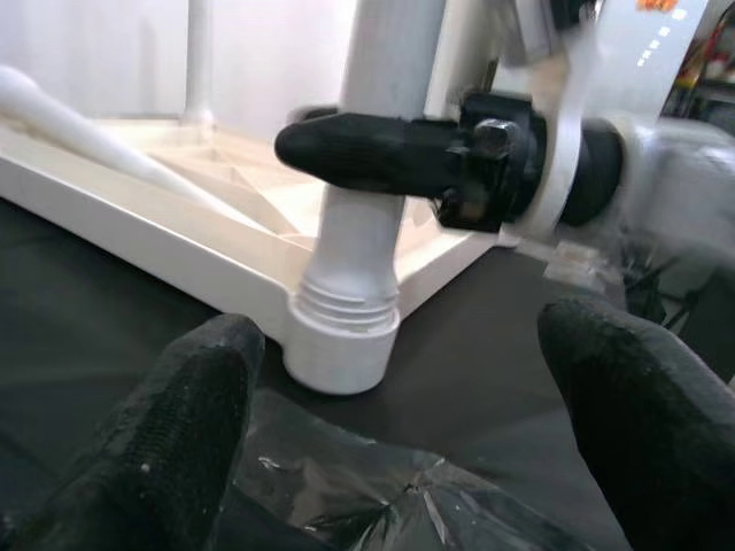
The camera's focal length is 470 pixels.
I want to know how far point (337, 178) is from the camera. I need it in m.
0.188 m
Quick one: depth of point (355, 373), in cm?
23.1 cm
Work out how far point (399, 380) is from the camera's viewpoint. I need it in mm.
260 mm
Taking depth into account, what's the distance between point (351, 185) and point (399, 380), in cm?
12.0 cm
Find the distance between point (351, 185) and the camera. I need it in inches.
7.5 in
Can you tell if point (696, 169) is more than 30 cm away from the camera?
no
